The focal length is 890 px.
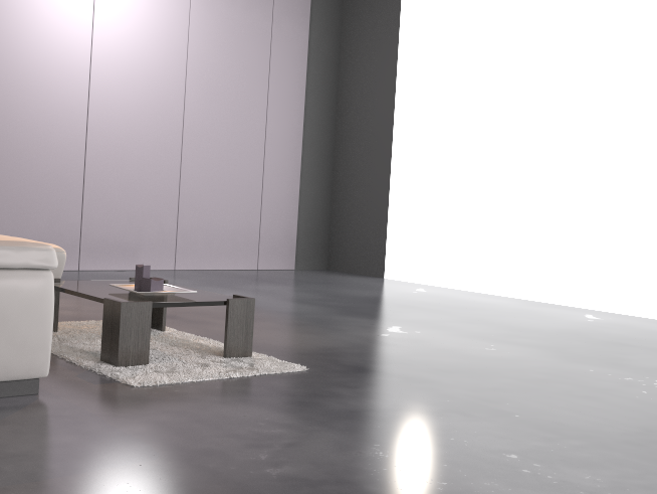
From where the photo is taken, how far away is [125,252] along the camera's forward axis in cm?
803

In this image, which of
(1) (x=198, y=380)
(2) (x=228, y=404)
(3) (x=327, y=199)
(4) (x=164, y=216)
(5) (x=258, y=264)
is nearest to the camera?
(2) (x=228, y=404)

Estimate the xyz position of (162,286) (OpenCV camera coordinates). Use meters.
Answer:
(-0.77, 0.18, 4.07)

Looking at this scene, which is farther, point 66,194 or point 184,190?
point 184,190

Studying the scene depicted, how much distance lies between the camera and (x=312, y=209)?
376 inches

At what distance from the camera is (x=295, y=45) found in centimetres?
918

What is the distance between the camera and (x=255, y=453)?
263cm

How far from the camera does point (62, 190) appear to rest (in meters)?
7.57

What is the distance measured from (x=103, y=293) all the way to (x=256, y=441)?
1.51 metres

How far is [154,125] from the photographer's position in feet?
26.7

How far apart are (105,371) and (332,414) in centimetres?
98

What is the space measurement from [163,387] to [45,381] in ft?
1.46

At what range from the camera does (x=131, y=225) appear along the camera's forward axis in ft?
26.4

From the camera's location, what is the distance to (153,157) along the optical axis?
8.15 meters

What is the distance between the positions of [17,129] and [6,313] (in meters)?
4.67

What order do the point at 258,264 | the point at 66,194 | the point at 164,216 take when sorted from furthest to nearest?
the point at 258,264 → the point at 164,216 → the point at 66,194

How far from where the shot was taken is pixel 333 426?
9.89ft

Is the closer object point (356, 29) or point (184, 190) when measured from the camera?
point (184, 190)

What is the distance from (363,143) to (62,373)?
6.23 metres

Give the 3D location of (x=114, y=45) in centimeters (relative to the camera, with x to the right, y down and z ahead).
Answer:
(-192, -180, 778)

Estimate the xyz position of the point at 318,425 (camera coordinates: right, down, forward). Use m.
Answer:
(-0.03, 0.59, 3.01)

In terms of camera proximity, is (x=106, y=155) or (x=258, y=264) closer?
(x=106, y=155)

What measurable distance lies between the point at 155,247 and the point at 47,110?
163 centimetres
